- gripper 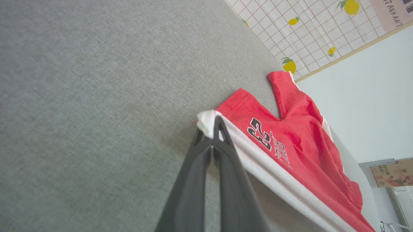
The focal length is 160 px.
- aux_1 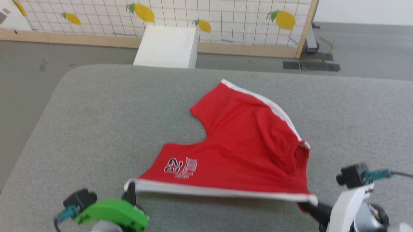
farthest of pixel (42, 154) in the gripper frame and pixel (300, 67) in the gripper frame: Pixel (300, 67) in the gripper frame
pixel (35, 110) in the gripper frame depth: 10.9 cm
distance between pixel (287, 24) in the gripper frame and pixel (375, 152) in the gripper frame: 134.9 cm
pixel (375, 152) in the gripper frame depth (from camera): 123.0 cm
